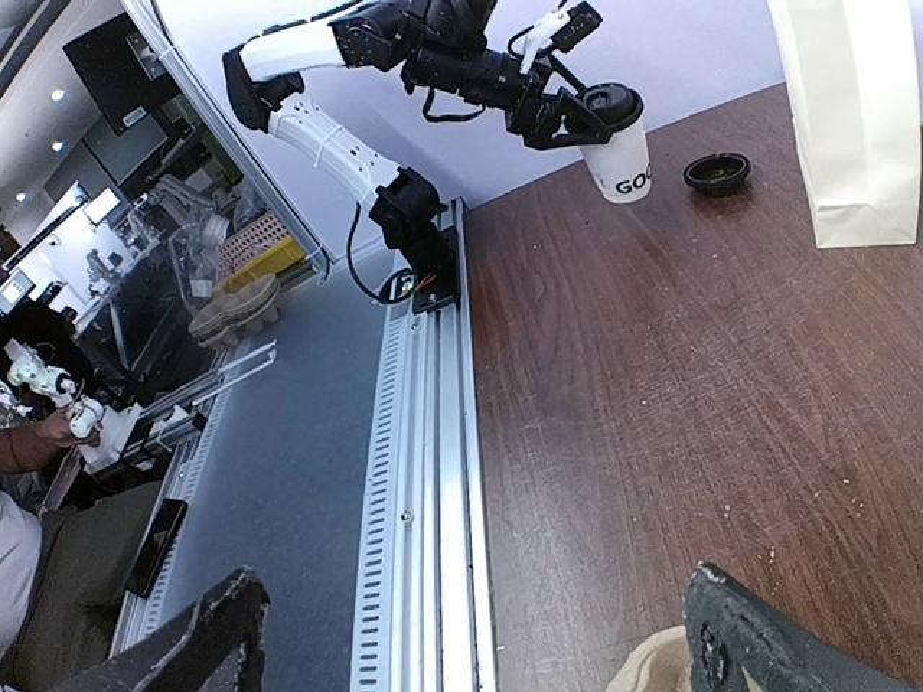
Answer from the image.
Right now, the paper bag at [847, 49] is 44.2 cm from the gripper tips.
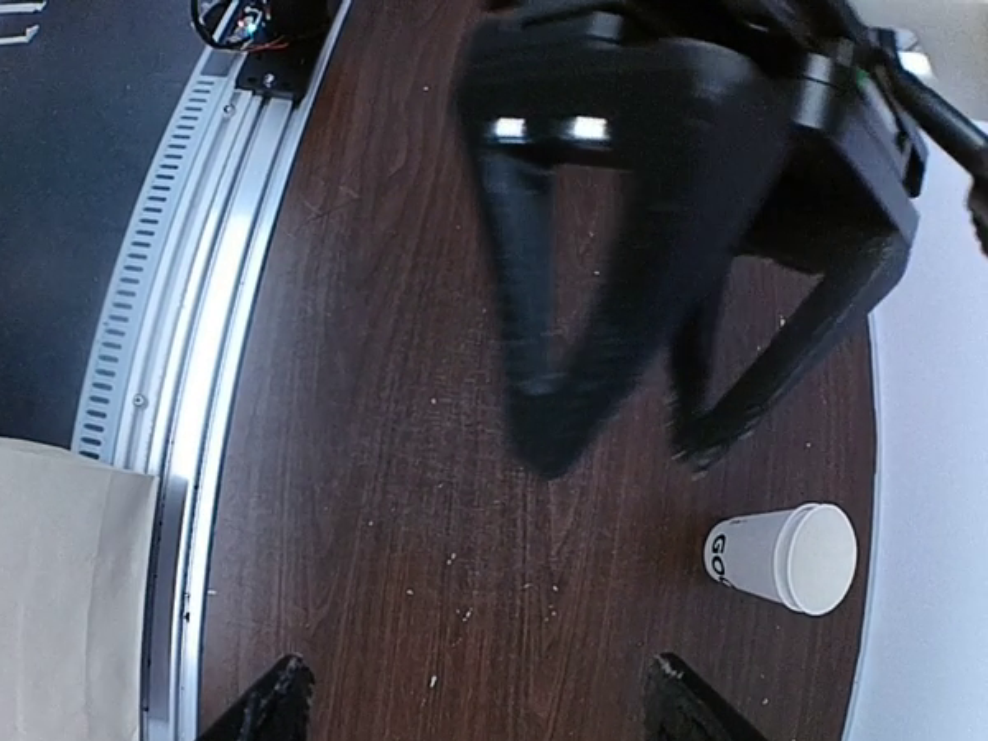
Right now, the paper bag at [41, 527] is 27.4 cm from the gripper tips.
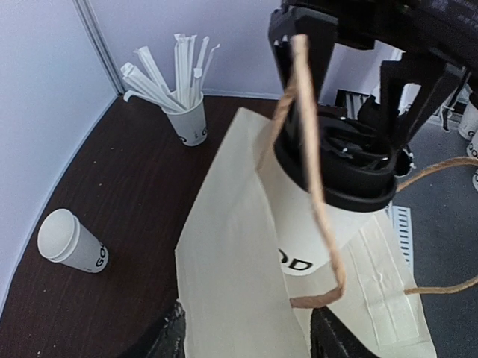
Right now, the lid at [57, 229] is 39.7 cm from the gripper tips.
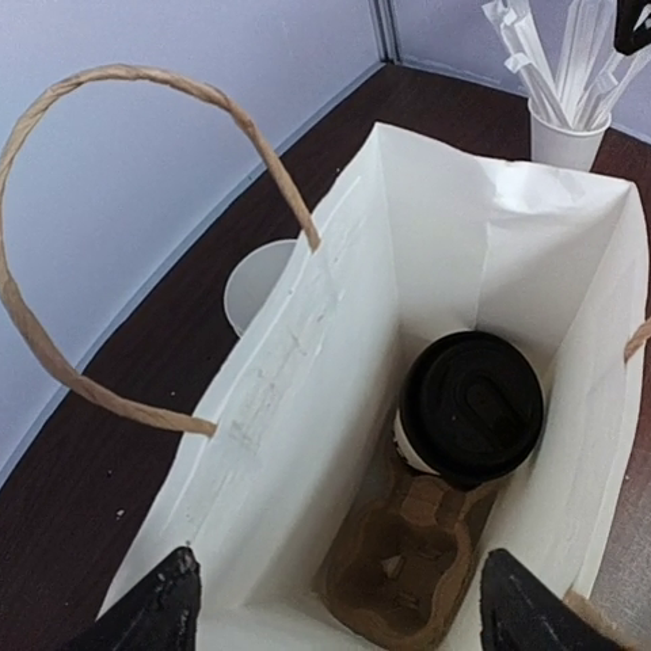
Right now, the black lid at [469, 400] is 16.9 cm from the gripper tips.
